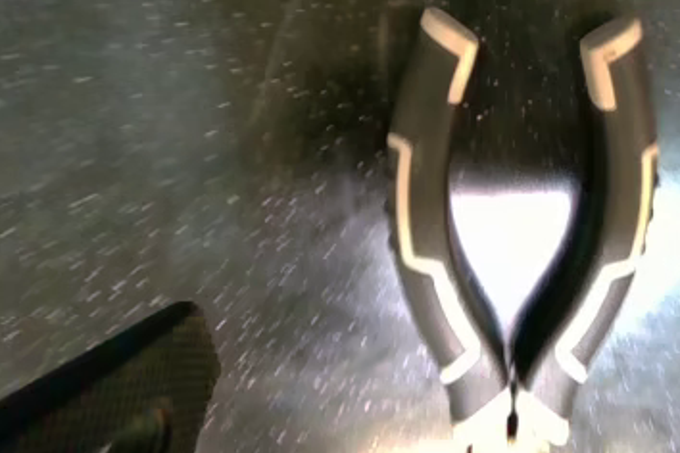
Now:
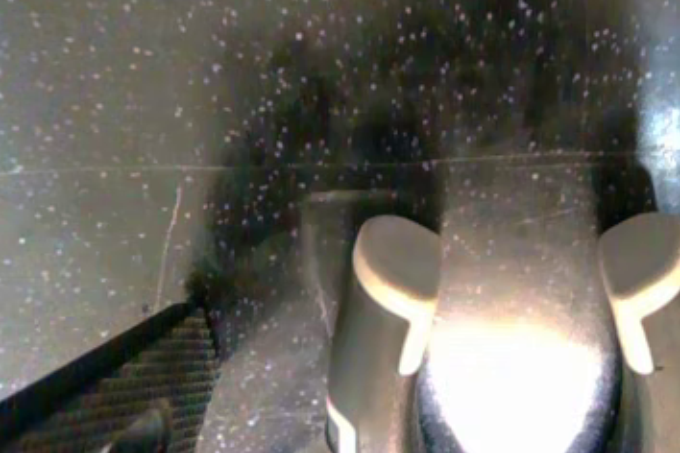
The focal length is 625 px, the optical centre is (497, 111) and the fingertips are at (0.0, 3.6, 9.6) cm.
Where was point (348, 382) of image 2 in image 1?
[411, 110]
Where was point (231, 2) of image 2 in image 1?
out of view
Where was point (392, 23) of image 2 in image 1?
out of view
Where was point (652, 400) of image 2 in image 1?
[614, 133]
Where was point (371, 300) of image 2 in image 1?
[433, 41]
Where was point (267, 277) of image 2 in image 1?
[349, 64]
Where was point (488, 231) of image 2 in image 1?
[505, 35]
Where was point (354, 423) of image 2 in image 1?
[411, 146]
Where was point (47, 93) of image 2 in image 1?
out of view
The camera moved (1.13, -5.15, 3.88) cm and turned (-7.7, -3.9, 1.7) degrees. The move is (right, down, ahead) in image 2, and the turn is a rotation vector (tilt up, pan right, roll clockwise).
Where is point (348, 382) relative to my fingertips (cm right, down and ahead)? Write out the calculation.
In image 1: (411, 110)
Lens distortion: small
With the camera's turn undone = (411, 110) rotated by (7.7, 3.9, -1.7) degrees = (452, 28)
Parallax in y = 28 - 382 = -354 px
Pixels from centre = 28 - 111 = -83 px
Depth = (focal length × move down - pixels from centre × move ahead) / parallax = (625 × (-5.15) - (-83) × 3.88) / (-354) = (-3218.75 - (-322.04)) / (-354) = -2896.71 / (-354) = 8.2 cm
Right of the camera = (x - centre x) × depth / focal length = (348 - 497) × 8.2 / 625 = -2.0 cm
Down from the camera = (y - centre y) × depth / focal length = (382 - 111) × 8.2 / 625 = 3.6 cm
Offset = (right, down, depth) - fingertips = (-2.0, 3.6, 8.2) - (0.0, 3.6, 9.6) = (-2.0, 0.0, -1.4) cm
Between the fingers? yes
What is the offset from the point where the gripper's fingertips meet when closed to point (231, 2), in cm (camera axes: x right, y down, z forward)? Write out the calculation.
In image 1: out of view, so can't triangulate
Estimated depth ≈ 7.8 cm
Right of the camera = (x - centre x) × depth / focal length = (231 - 497) × 7.8 / 625 = -3.3 cm
Down from the camera = (y - centre y) × depth / focal length = (2 - 111) × 7.8 / 625 = -1.4 cm
Offset = (right, down, depth) - fingertips = (-3.3, -1.4, 7.8) - (0.0, 3.6, 9.6) = (-3.3, -5.0, -1.8) cm
Between the fingers? no
